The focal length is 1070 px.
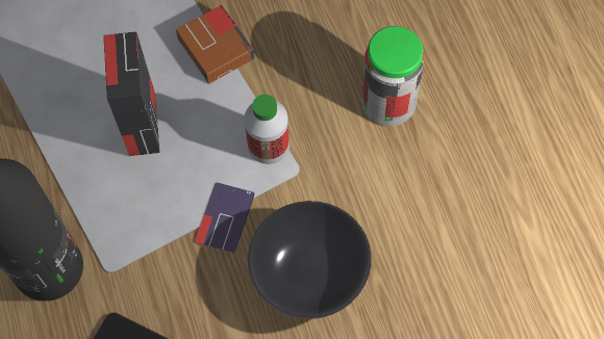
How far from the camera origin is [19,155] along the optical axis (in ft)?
4.616

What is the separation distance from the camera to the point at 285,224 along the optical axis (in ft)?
4.363

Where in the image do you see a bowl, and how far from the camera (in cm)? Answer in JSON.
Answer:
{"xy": [309, 259], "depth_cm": 133.7}

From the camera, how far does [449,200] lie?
137.1 cm

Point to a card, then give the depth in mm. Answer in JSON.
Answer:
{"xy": [225, 217], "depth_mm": 1363}

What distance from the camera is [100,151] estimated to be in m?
1.405

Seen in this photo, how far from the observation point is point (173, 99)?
4.708ft

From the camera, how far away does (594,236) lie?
4.421 ft

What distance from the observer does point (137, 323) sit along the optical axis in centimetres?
130.3

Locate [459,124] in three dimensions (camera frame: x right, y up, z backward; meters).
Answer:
(0.210, 0.060, -1.416)

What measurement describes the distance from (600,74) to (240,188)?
51.3 centimetres

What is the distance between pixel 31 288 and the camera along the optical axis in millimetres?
1278

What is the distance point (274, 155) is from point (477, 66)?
0.311 meters

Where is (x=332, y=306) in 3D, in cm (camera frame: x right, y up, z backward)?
(3.7, -16.6, -129.4)

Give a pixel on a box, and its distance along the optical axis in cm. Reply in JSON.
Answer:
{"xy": [215, 44], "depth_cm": 143.8}
